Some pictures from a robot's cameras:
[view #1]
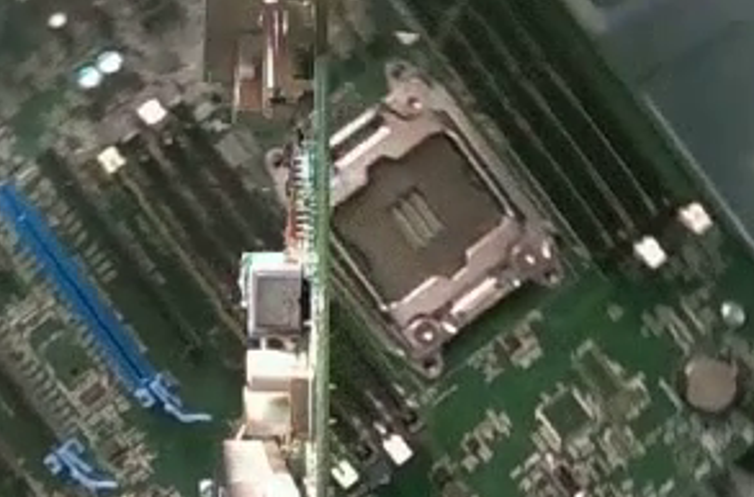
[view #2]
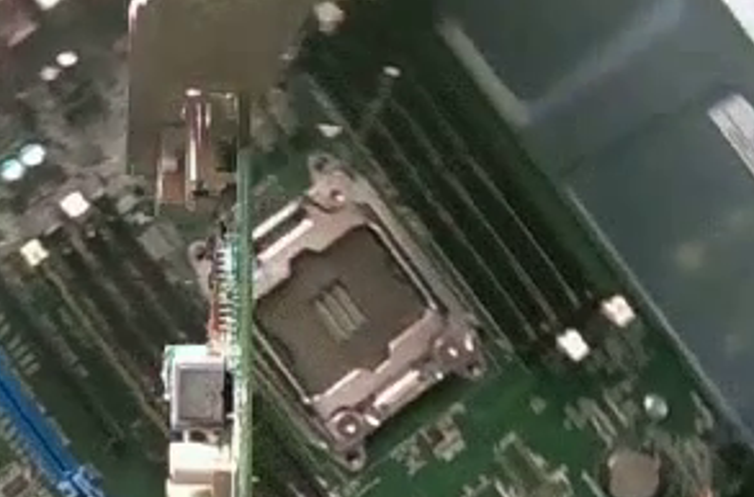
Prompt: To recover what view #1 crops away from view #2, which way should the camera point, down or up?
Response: Up.

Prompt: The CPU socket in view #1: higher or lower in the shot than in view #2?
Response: Higher.

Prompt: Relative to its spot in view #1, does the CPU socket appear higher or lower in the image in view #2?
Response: Lower.

